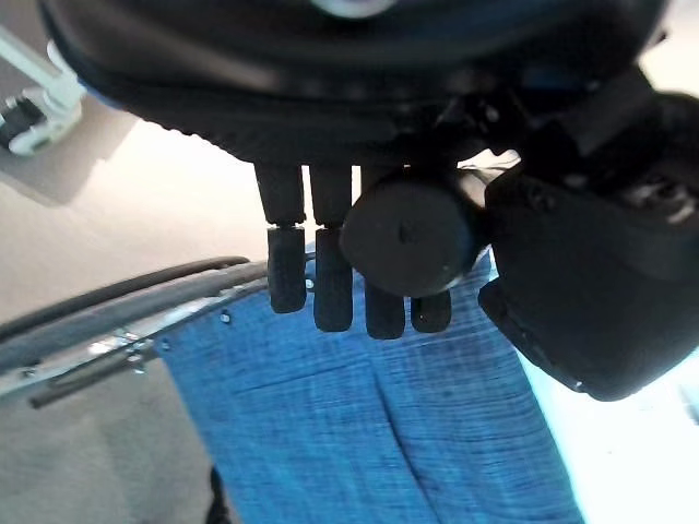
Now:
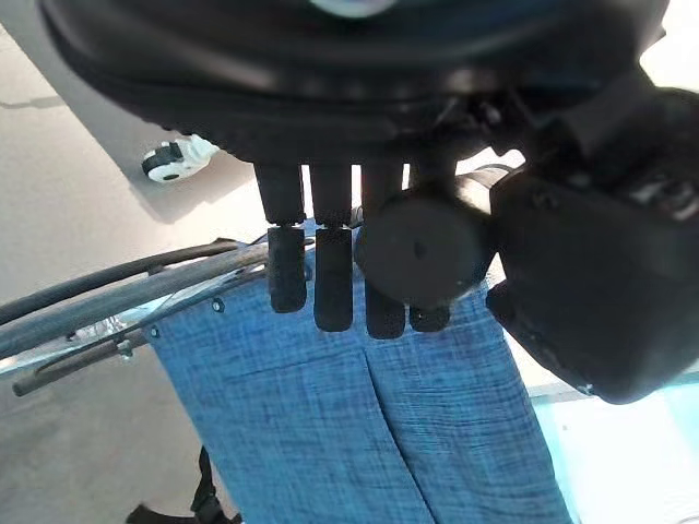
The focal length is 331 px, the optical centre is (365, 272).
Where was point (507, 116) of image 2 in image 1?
on the gripper
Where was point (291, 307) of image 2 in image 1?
on the gripper
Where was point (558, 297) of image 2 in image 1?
on the gripper
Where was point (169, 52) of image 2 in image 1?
on the gripper
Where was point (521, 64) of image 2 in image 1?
on the gripper
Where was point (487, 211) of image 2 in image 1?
on the gripper
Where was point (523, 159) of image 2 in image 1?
on the gripper
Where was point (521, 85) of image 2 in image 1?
on the gripper
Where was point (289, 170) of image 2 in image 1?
on the gripper
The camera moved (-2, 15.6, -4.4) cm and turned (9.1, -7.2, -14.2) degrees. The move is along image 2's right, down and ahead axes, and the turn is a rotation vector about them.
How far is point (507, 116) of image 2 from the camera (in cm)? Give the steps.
In image 1: it moves with the camera, so can't triangulate
Depth: about 5.8 cm
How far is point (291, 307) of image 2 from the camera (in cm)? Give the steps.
In image 1: it moves with the camera, so can't triangulate
Depth: about 12.6 cm
